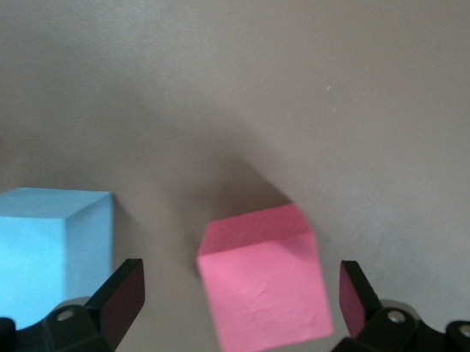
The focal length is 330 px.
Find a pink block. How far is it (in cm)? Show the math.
Location: (258, 259)
Edges: (206, 293), (319, 267)
Apparent size = √((319 - 206)² + (293 - 267)²) = 116 px
Actual size ≈ 5.9 cm
Distance = focal length · actual size / apparent size = 330 · 5.9 / 116 = 16.8 cm
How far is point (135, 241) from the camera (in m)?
0.224
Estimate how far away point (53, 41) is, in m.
0.208
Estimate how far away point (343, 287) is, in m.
0.146
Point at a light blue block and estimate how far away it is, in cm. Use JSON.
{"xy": [48, 237], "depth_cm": 16.1}
